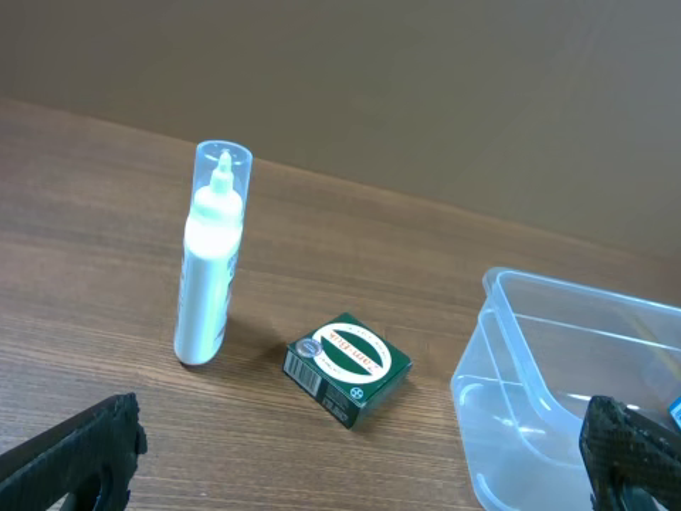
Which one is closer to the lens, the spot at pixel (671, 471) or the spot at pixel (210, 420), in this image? The spot at pixel (671, 471) sits closer.
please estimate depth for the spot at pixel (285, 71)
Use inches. Roughly 21.4 in from the viewpoint.
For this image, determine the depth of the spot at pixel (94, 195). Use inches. The spot at pixel (94, 195) sits about 17.2 in away.
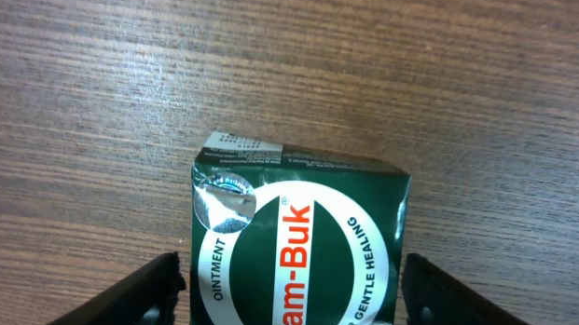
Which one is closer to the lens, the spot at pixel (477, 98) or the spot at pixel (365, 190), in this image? The spot at pixel (365, 190) sits closer.
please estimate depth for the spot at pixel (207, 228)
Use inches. Roughly 3.4 in from the viewpoint.
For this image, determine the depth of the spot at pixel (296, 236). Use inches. The spot at pixel (296, 236) sits about 3.4 in away.
